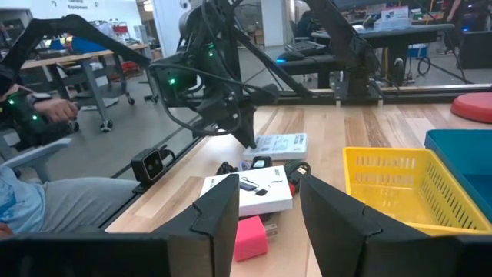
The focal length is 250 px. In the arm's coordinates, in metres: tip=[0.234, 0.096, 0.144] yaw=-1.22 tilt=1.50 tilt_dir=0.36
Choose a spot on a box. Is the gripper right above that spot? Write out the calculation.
Box: at (247, 191)
Spot straight below the gripper: below the image
Offset right in the image ~ -0.020 m
Offset up in the image ~ 0.171 m
Image right, in the arm's axes = (cos(yaw), sin(yaw)) = (cos(-1.22), sin(-1.22)) = (0.344, -0.939)
Image up, in the arm's axes = (-sin(yaw), cos(yaw)) = (0.939, 0.344)
Move = offset right * image right + offset up * image up = -0.020 * (0.344, -0.939) + 0.171 * (0.939, 0.344) = (0.154, 0.078) m
New position = tip + move = (0.234, 0.096) + (0.154, 0.078) = (0.388, 0.174) m
Distance to move = sqrt(0.154**2 + 0.078**2) = 0.173 m
Lined up (within 0.02 m)? 0.173 >= 0.02, so no
